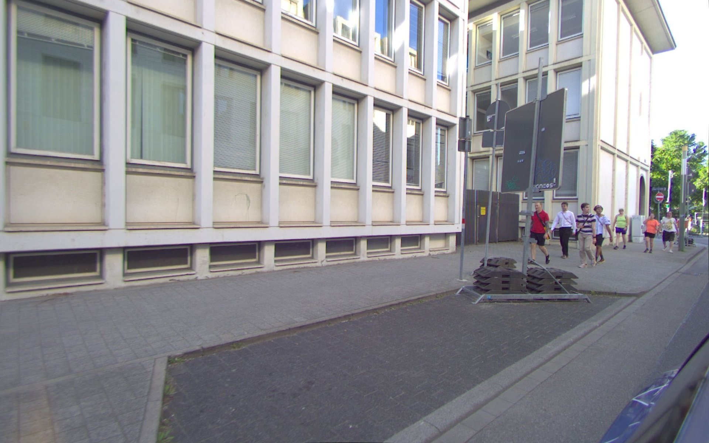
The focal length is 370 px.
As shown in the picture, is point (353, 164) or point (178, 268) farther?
point (353, 164)

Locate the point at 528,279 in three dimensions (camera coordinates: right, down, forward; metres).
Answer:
(3.19, 1.07, 6.55)

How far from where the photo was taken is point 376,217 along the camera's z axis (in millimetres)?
9362

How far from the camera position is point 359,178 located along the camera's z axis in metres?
8.92

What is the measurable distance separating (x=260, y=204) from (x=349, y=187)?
237 centimetres

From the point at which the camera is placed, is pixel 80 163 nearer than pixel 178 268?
Yes

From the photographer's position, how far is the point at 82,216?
5285 millimetres

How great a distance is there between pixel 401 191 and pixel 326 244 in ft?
8.69

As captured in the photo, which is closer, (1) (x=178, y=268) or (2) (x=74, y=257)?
(2) (x=74, y=257)

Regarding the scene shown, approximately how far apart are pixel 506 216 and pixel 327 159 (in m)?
10.7

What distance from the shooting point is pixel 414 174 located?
10.5 metres

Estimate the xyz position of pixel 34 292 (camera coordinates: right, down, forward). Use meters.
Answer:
(-4.17, 0.96, 4.85)

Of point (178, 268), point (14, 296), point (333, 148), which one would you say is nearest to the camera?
point (14, 296)

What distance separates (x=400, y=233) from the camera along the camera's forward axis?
9849mm

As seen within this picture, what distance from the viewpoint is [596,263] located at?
1060 centimetres

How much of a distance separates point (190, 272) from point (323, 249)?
9.40 ft

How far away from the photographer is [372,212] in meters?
8.88

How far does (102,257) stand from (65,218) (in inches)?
28.1

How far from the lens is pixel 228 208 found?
6.75m

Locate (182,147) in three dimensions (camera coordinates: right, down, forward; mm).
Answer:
(-3006, -1196, 6573)

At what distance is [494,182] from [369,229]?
299 centimetres

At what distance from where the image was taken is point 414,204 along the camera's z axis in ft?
34.1

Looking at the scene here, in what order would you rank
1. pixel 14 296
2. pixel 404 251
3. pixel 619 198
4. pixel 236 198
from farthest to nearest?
pixel 619 198 → pixel 404 251 → pixel 236 198 → pixel 14 296
